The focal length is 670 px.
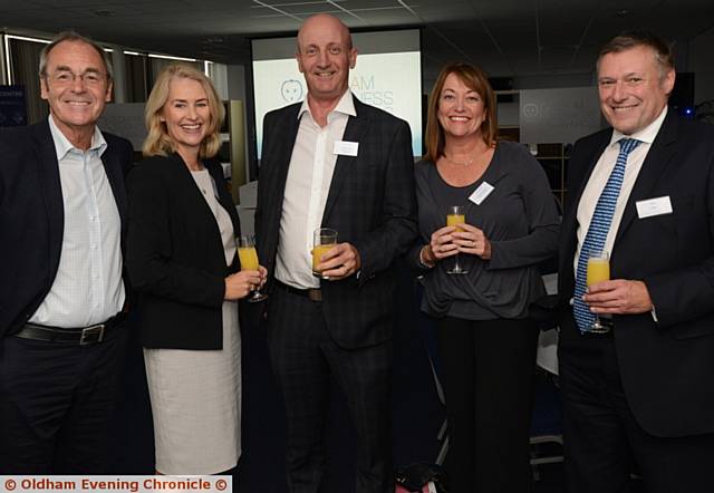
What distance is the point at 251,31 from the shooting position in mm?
10258

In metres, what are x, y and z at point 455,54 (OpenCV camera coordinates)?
(2.03, -3.95, 13.78)

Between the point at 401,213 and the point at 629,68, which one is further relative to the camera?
the point at 401,213

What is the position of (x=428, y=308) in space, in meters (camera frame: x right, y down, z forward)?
(0.24, 0.21, 2.28)

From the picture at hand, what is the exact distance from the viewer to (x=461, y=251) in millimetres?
2057

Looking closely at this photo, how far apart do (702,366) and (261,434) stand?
219 centimetres

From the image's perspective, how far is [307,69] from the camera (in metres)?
2.24

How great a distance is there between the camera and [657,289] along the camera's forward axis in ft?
5.54

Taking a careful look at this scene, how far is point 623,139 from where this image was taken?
1899 mm

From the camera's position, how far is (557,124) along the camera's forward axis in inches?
243

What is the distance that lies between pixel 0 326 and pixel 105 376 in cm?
35

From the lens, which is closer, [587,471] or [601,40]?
[587,471]

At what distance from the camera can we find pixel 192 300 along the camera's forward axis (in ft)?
6.50

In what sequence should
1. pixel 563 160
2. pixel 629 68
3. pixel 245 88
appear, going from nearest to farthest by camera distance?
pixel 629 68 → pixel 563 160 → pixel 245 88

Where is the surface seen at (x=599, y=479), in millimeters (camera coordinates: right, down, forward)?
(713, 683, 1971)

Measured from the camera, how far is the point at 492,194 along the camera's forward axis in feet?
7.12

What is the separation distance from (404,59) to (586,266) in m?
8.56

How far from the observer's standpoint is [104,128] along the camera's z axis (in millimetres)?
7629

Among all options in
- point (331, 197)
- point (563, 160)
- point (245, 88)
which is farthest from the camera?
point (245, 88)

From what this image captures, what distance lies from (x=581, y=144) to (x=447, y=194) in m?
0.45

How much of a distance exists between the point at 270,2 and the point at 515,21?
393 centimetres

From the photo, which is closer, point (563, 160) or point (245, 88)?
point (563, 160)

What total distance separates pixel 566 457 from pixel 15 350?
166cm
